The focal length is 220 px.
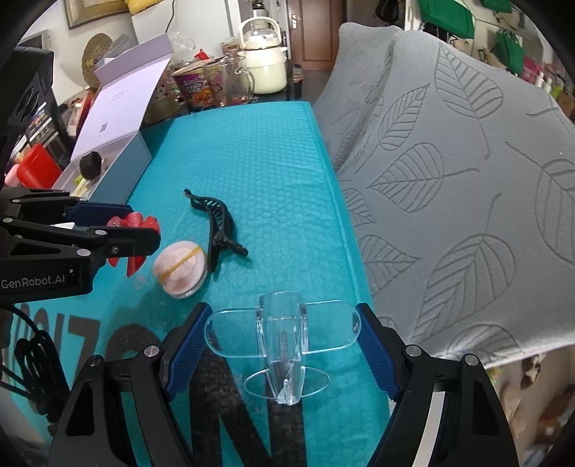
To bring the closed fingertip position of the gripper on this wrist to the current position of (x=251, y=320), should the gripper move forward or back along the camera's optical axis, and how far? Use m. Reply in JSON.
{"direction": "back", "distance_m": 0.023}

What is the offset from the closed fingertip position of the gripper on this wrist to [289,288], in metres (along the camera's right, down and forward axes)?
(0.004, -0.003, 0.041)

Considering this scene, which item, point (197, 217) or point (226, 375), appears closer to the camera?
point (226, 375)

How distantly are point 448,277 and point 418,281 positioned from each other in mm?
41

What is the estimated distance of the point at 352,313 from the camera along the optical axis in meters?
0.103

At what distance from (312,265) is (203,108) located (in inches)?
17.95

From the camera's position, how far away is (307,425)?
0.369ft

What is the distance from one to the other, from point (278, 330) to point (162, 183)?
0.852ft

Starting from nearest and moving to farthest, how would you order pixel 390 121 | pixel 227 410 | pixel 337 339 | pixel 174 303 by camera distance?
pixel 337 339
pixel 227 410
pixel 174 303
pixel 390 121

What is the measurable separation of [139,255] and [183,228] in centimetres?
10.1

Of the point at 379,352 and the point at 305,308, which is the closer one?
the point at 379,352

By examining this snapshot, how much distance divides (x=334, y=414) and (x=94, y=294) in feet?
0.860

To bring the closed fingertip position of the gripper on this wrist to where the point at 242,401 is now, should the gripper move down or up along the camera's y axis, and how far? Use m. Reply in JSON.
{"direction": "down", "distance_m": 0.075}

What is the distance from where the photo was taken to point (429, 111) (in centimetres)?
20.0

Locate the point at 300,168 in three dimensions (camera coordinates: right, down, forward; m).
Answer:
(0.021, -0.087, 0.240)

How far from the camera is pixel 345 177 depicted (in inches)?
14.98

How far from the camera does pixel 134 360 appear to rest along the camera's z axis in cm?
6.1

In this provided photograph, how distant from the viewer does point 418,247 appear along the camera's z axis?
0.227 m

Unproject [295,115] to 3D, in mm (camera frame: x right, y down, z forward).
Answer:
(19, -199, 298)

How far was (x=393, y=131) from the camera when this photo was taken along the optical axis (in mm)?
266

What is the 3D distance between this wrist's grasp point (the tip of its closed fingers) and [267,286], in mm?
47

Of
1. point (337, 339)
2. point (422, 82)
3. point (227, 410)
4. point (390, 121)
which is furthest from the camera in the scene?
point (390, 121)

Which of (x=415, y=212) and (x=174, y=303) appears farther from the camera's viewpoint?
(x=415, y=212)

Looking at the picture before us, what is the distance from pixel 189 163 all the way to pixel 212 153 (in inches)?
1.38

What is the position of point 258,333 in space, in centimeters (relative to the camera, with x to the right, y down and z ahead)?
(-1.2, 4.2, 10.0)

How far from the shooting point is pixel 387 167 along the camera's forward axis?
28.4 centimetres

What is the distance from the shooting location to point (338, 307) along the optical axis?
0.349ft
